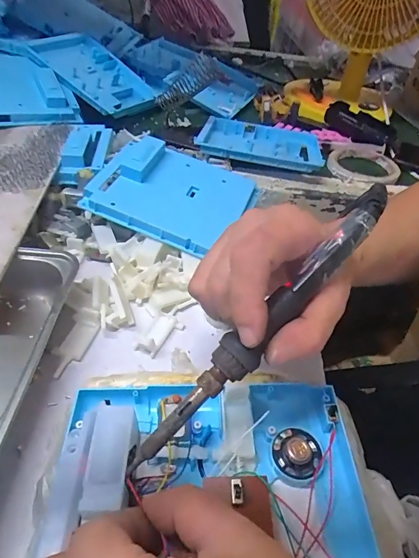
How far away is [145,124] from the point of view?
0.568 m

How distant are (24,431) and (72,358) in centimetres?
5.9

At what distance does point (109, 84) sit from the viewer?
1.884 feet

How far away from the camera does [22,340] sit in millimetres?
296

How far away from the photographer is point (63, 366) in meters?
0.287

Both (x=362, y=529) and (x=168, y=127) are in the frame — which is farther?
(x=168, y=127)

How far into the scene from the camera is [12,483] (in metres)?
0.234

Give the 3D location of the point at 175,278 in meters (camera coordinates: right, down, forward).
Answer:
(-0.031, 0.000, 0.344)

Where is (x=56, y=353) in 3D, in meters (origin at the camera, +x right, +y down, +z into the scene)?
(-0.120, 0.058, 0.294)

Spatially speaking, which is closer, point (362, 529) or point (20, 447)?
point (362, 529)

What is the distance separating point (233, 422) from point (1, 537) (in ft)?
0.490

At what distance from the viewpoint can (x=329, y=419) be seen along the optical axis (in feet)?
0.740

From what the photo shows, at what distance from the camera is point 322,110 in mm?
622

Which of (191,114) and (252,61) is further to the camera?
(252,61)

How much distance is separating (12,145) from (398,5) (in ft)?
1.831

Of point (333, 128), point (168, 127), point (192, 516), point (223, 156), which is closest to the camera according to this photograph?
point (192, 516)

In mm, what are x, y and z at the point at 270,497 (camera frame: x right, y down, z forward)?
(32, 116, 199)

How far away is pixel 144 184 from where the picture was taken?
38.1 cm

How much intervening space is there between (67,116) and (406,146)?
515mm

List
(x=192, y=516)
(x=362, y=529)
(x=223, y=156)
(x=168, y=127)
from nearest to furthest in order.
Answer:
(x=192, y=516)
(x=362, y=529)
(x=223, y=156)
(x=168, y=127)

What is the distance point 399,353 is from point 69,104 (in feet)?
2.023

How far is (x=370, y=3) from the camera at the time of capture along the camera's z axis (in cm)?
53.0

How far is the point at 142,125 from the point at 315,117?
280mm
